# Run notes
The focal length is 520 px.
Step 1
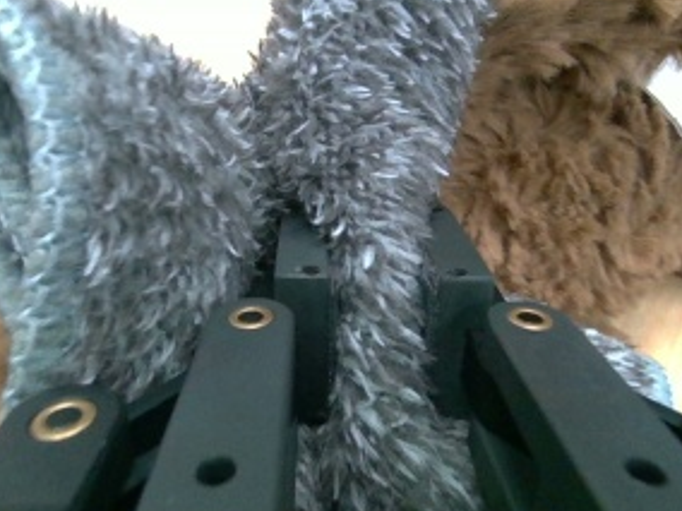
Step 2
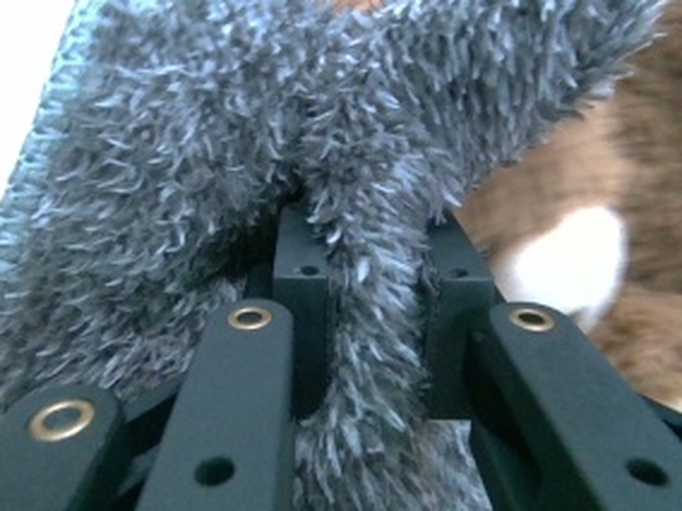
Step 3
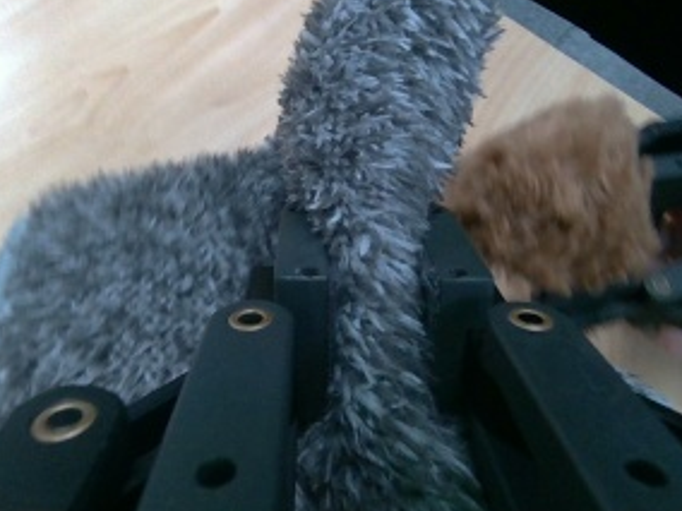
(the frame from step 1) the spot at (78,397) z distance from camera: 6.4 centimetres
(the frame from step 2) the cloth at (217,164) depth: 10.3 centimetres
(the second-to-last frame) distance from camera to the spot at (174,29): 9.7 centimetres
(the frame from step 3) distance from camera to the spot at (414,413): 8.3 centimetres
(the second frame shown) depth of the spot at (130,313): 10.2 centimetres
